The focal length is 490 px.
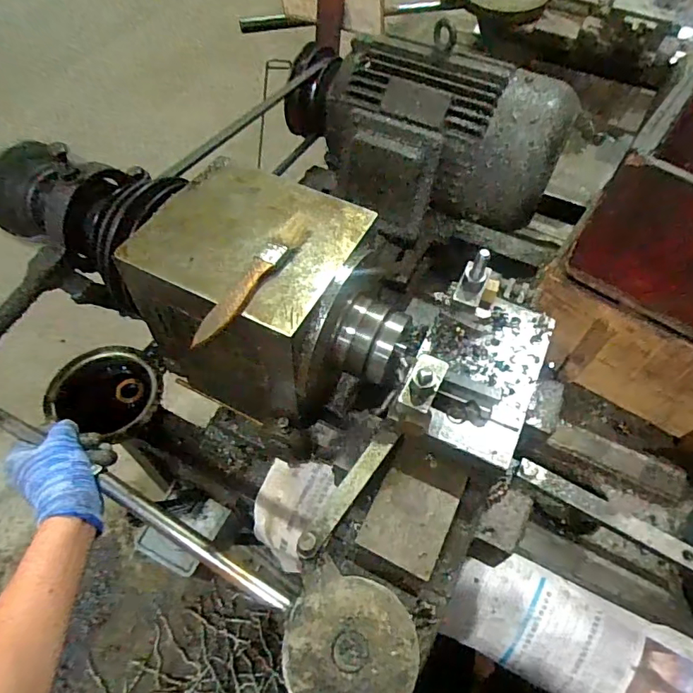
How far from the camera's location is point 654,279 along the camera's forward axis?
0.52 metres

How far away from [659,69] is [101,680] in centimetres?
172.5

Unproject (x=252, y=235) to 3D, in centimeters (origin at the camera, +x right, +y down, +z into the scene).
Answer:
(-8.1, -9.5, 42.2)

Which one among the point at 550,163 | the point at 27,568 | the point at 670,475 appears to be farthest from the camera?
the point at 550,163

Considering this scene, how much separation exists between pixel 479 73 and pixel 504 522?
0.51m

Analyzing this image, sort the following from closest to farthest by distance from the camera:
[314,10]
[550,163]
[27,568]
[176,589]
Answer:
[27,568], [550,163], [314,10], [176,589]

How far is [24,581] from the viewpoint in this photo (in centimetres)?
36.5

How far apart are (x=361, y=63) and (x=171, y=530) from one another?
0.58 m

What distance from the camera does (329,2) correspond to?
2.706ft

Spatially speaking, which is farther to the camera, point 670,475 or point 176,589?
point 176,589

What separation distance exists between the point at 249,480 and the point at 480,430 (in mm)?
320

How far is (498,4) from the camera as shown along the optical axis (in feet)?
3.59

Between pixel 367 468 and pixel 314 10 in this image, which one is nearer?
pixel 367 468

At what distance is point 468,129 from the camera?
1.937 feet

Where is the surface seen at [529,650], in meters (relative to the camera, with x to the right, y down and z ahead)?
(0.188, 0.312, 0.505)

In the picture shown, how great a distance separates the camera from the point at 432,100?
23.45 inches

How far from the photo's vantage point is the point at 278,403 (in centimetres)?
47.7

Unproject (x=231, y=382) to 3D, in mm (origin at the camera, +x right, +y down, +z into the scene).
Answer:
(-117, 37, 499)

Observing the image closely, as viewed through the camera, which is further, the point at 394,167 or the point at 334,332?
the point at 394,167

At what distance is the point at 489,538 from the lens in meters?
0.44

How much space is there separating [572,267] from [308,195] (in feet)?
1.05

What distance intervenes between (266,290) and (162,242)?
10.3 centimetres

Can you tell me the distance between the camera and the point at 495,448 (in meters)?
0.42
